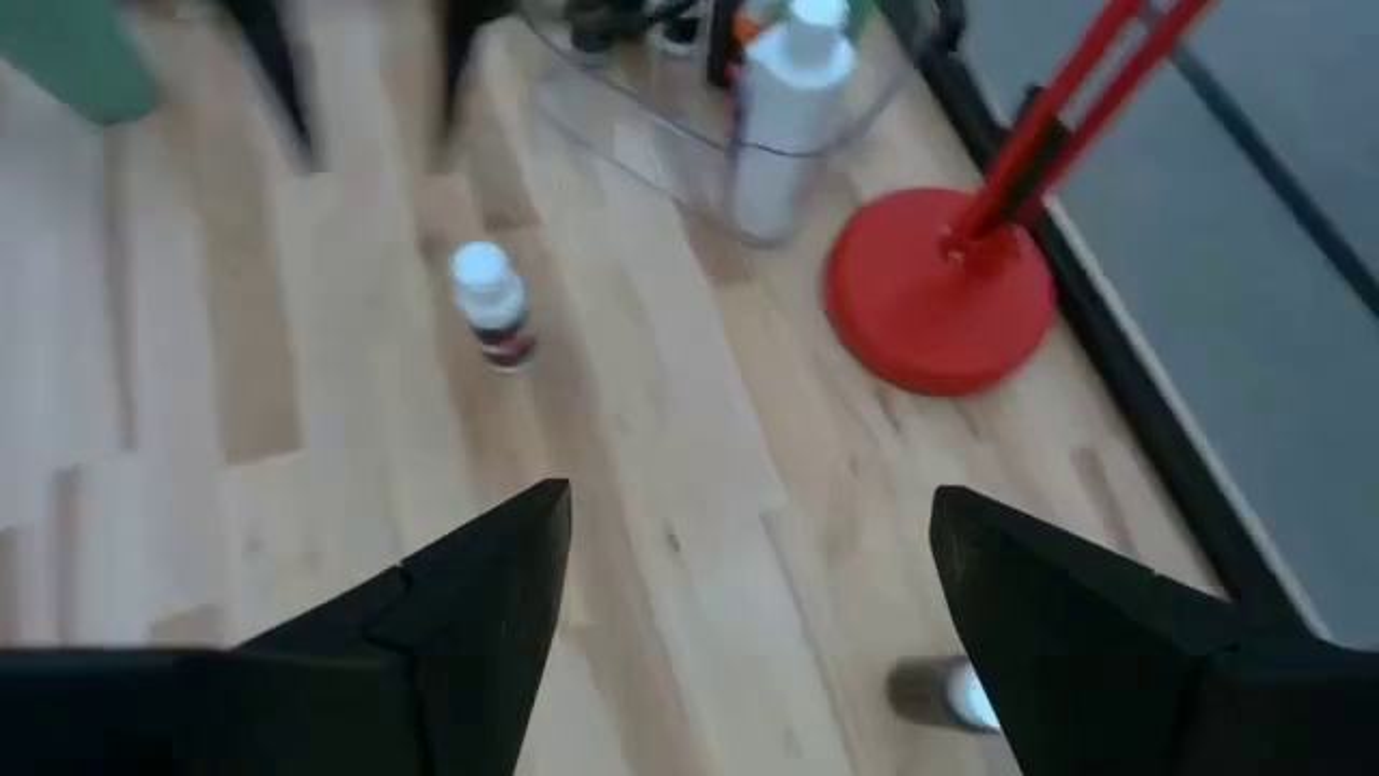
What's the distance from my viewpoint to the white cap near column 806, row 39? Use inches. About 13.4in from the camera.
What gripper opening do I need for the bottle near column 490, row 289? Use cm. About 3.3cm.
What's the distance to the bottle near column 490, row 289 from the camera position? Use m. 0.349m from the camera.
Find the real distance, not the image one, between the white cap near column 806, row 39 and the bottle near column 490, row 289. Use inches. Around 7.8in, point to point.
